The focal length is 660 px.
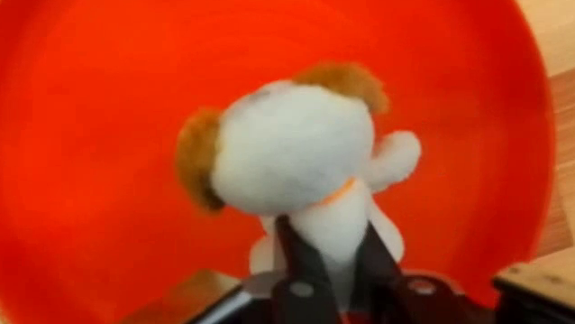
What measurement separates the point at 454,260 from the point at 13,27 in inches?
6.33

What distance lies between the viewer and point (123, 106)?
0.213m

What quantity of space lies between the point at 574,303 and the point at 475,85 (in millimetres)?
106

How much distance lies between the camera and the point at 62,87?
0.686 ft

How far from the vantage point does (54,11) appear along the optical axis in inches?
7.93

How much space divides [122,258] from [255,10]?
9.4 centimetres

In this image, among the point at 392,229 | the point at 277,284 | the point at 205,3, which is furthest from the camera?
the point at 205,3

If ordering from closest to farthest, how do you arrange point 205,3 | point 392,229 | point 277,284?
point 277,284, point 392,229, point 205,3

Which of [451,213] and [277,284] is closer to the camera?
[277,284]

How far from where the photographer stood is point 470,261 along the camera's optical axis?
0.224m

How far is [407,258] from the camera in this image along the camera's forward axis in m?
0.229

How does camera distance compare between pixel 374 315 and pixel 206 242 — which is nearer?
pixel 374 315

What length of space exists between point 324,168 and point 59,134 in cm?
11.0

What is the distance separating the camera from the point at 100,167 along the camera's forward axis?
0.217 metres

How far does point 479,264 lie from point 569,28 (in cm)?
7.9

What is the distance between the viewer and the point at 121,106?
8.40 inches

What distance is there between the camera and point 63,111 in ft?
0.692

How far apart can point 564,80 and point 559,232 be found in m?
0.050

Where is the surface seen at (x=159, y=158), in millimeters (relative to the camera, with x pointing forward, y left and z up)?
(218, 43, 1)

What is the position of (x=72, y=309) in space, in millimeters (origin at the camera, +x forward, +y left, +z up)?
(218, 73, -50)

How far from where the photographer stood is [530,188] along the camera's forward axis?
0.702 feet

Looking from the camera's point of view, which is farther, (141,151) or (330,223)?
(141,151)

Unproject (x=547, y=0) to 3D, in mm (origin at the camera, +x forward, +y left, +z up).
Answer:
(215, -79, 49)
